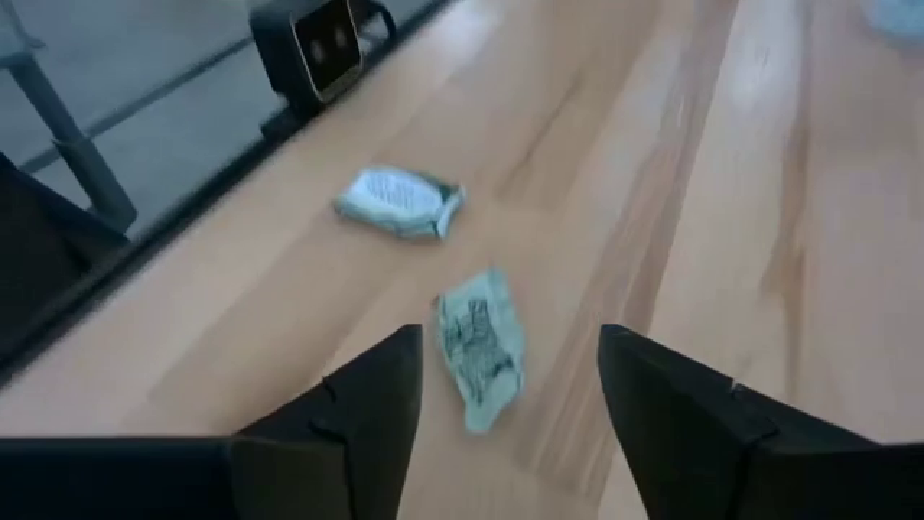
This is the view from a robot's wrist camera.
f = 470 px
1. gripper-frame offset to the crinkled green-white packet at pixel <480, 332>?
0.005 meters to the left / 0.020 meters down / 0.041 meters forward.
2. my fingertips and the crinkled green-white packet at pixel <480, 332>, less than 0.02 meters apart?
No.
